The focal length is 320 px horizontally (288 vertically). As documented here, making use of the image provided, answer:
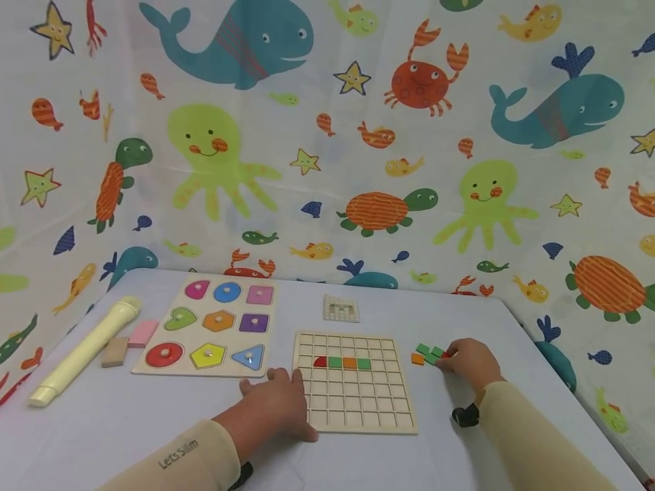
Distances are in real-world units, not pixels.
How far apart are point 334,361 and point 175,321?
13.21 inches

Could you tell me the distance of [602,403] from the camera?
23.14 inches

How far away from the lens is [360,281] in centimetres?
87.6

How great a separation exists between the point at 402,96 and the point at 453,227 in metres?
0.362

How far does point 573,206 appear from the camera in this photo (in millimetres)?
697

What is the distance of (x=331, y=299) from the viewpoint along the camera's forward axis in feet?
2.626

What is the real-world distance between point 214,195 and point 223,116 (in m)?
0.187

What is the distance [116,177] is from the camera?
0.647 m

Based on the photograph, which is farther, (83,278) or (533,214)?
(533,214)

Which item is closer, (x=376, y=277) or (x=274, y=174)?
(x=274, y=174)

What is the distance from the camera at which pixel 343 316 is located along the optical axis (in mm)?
764

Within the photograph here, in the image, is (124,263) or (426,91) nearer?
(426,91)

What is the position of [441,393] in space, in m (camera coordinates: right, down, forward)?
(0.219, 0.314, 0.597)

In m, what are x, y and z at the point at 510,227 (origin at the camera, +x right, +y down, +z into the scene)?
(0.460, -0.050, 0.773)

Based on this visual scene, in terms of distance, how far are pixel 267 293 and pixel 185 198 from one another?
30.3 centimetres

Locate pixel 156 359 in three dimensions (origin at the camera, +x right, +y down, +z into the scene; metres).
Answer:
(-0.306, 0.228, 0.595)

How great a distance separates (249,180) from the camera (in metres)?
0.705

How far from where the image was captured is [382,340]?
2.289 ft

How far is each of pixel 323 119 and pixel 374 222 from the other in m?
0.280

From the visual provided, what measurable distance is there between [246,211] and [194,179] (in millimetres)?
129

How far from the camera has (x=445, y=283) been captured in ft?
2.860
